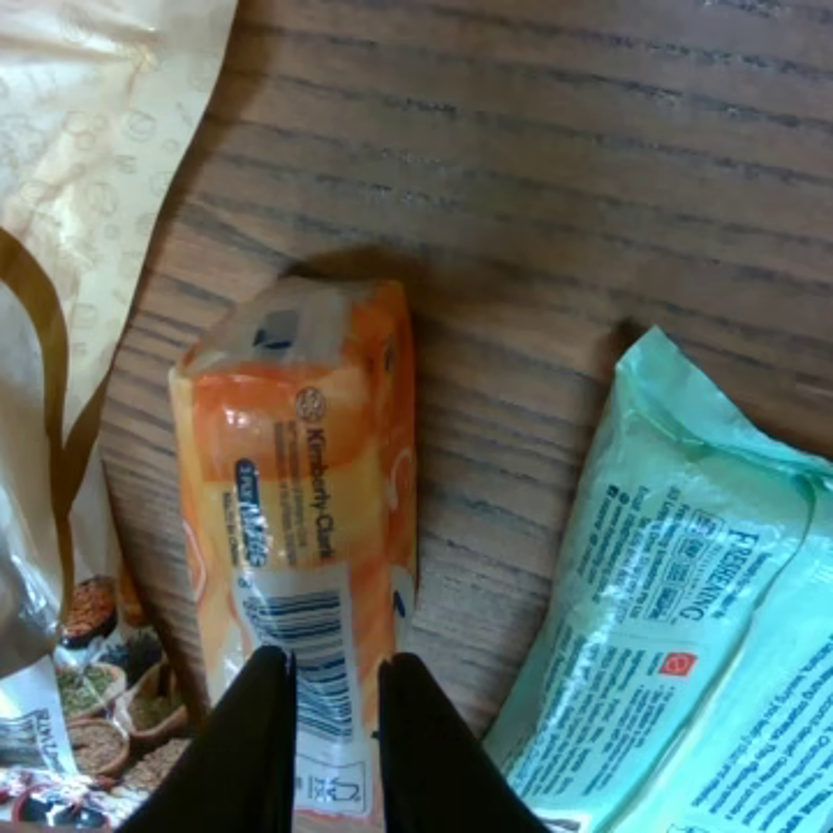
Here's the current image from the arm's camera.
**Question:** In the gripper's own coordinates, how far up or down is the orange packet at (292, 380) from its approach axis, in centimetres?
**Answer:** 3.7 cm up

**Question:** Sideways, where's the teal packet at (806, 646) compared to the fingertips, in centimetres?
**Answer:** 7.0 cm right

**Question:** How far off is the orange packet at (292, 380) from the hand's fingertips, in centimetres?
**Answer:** 4.0 cm

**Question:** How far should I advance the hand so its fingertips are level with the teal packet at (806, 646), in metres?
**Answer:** 0.017 m

